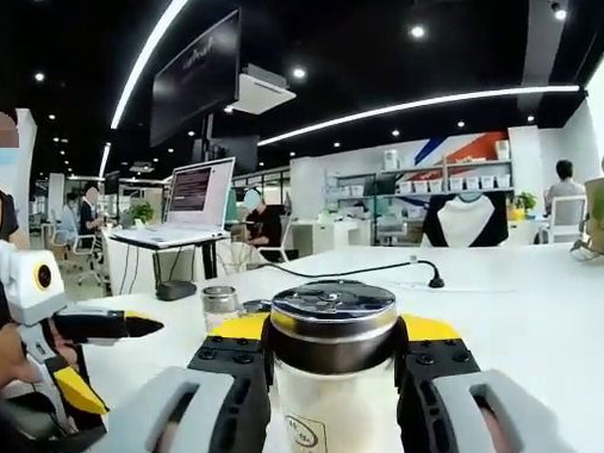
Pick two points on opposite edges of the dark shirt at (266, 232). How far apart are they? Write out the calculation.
Real size ≈ 34.8 cm
Edge pixels: (262, 212), (270, 246)
Size in pixels = √((270 - 262)² + (246 - 212)²) = 35 px
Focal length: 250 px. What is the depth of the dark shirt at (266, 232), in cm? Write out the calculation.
Depth = focal length · real size / size in pixels = 250 · 34.8 / 35 = 248.6 cm
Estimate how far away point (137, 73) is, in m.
1.884
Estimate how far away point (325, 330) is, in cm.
7.8
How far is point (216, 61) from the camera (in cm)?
62.6
